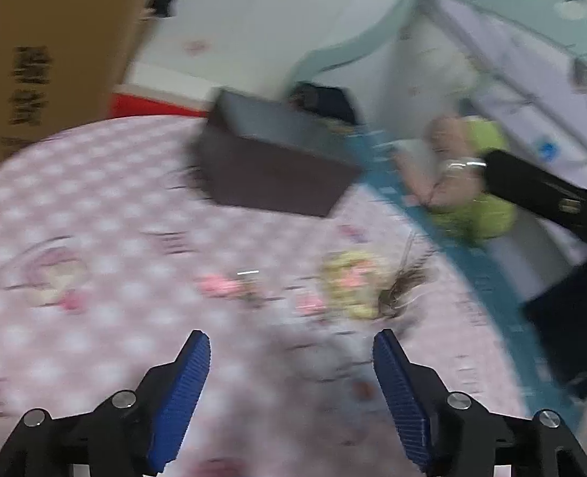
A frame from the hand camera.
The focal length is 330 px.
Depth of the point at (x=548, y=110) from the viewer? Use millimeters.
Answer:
1439
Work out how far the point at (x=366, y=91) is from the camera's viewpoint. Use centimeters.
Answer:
172.6
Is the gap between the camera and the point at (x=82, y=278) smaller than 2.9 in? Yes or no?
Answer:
No.
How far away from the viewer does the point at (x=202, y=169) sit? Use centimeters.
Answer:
28.2
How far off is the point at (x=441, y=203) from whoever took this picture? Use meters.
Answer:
1.450
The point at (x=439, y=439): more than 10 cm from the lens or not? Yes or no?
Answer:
No.
